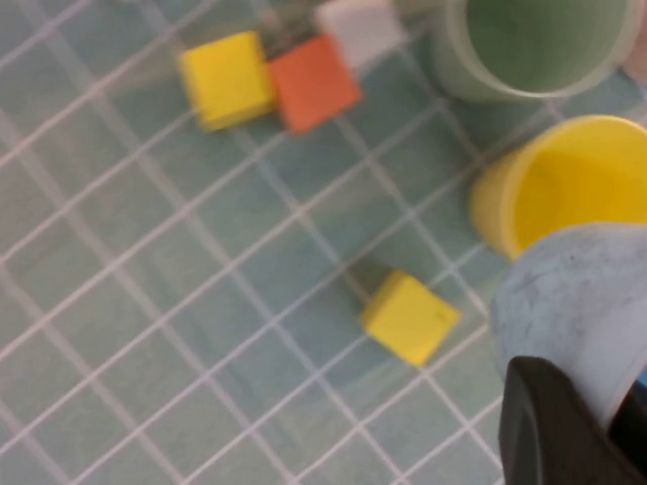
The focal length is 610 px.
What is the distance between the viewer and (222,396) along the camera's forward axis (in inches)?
13.35

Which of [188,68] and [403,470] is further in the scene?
[403,470]

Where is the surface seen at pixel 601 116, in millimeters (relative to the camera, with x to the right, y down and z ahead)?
(109, -52, 246)

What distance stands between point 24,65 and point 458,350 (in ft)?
0.913

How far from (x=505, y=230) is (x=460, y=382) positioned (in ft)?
0.354

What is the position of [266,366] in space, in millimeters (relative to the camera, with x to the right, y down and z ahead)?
(-32, 65, 340)

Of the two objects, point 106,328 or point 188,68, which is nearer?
point 188,68

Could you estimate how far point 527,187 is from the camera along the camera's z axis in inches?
13.34

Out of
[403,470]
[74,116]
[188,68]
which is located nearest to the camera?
[188,68]

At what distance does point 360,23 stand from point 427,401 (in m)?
0.205

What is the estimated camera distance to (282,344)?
339 millimetres

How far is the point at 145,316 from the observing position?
33.4cm

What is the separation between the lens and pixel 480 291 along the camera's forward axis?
1.131 feet

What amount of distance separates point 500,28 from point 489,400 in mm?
206

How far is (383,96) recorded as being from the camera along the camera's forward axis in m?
0.335

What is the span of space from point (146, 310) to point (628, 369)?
28.0 cm

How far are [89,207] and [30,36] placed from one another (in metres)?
0.093

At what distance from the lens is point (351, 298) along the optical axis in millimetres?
340

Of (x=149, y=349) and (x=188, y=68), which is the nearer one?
(x=188, y=68)

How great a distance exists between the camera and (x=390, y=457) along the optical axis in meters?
0.348

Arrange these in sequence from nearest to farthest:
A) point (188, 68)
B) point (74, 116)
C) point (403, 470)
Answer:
point (188, 68), point (74, 116), point (403, 470)

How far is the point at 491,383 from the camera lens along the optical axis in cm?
34.9

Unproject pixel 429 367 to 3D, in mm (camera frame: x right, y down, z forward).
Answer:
(58, 67, 346)
